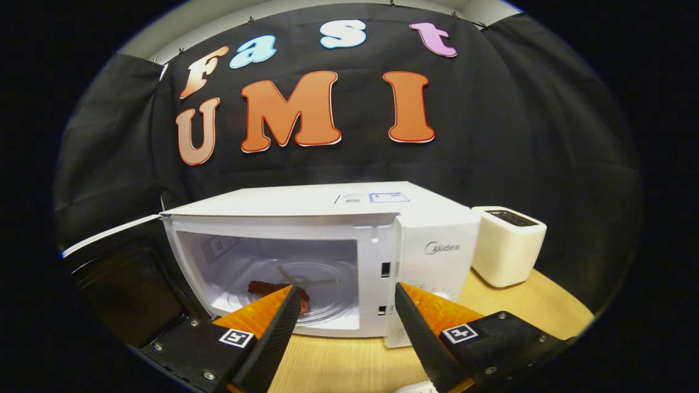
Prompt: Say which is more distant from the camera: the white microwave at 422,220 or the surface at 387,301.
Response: the surface at 387,301

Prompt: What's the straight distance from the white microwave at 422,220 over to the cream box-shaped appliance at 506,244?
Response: 289 millimeters

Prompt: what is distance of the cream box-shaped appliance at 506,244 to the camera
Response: 284 millimeters

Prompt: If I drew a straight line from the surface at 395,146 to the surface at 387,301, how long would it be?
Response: 505 millimeters

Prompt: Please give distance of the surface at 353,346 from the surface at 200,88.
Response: 1068 millimeters

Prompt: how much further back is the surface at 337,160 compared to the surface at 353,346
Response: 372 millimeters

